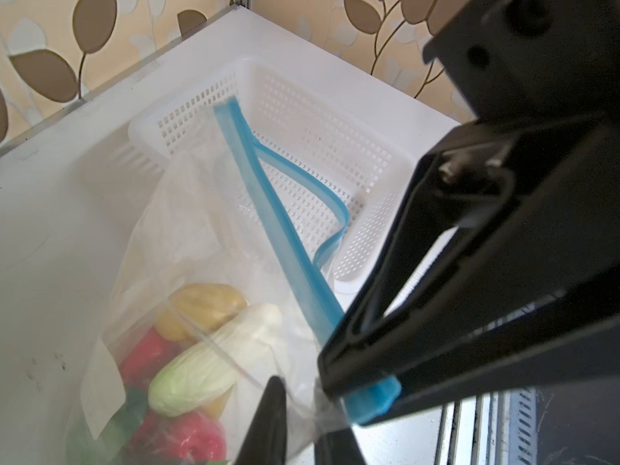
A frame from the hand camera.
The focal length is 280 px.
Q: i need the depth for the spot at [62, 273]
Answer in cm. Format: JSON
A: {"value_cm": 34.0}
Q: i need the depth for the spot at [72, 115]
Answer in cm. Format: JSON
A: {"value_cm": 45.0}
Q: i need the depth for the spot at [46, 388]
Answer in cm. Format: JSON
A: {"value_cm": 28.6}
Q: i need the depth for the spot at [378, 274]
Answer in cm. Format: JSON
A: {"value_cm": 8.9}
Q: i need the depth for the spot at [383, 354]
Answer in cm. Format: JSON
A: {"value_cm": 6.7}
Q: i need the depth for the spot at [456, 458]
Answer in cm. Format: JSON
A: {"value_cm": 35.4}
